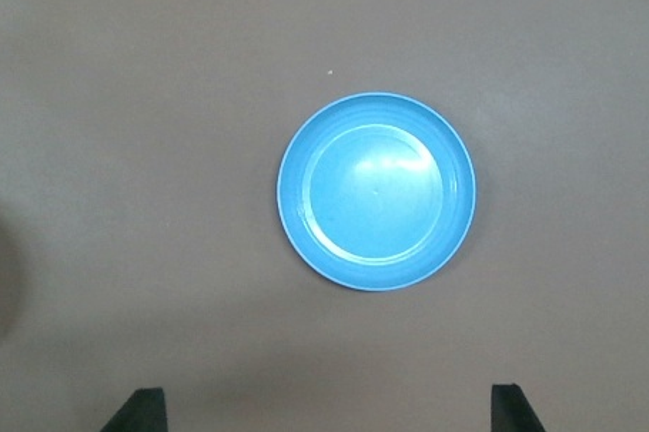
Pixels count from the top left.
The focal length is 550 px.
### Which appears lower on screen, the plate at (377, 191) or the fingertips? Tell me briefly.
The fingertips are lower in the photo.

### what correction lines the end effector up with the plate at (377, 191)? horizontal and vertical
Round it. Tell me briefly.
Move 3 cm to the right and 2 cm up.

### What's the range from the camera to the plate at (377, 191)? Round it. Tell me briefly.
Looks like 56 cm.

